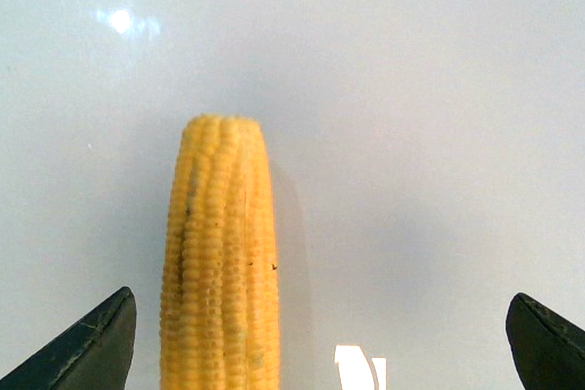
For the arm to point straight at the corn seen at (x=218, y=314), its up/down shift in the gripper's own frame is 2.0 inches down.
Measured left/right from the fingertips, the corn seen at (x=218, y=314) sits 1.3 inches to the left.
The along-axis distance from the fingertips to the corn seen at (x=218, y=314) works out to 2.0 inches.
